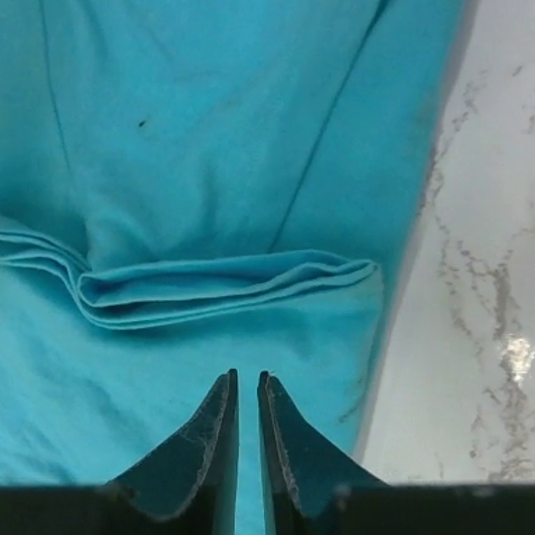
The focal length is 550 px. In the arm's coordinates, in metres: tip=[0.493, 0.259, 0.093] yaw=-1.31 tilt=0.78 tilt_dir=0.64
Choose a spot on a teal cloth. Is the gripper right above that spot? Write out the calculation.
Teal cloth: at (206, 147)
Spot straight below the gripper: (307, 342)
Error right in the image ≈ -0.040 m
Error up in the image ≈ 0.075 m
Image right, in the arm's axes = (cos(yaw), sin(yaw)) = (cos(-1.31), sin(-1.31)) = (0.258, -0.966)
Image up, in the arm's axes = (-sin(yaw), cos(yaw)) = (0.966, 0.258)
Move = error right × image right + error up × image up = -0.040 × (0.258, -0.966) + 0.075 × (0.966, 0.258) = (0.062, 0.058) m
Goal = tip + move = (0.493, 0.259) + (0.062, 0.058) = (0.555, 0.317) m
Length of the move = √(0.062² + 0.058²) = 0.085 m
Lined up (within 0.02 m)? 0.085 ≥ 0.02, so no
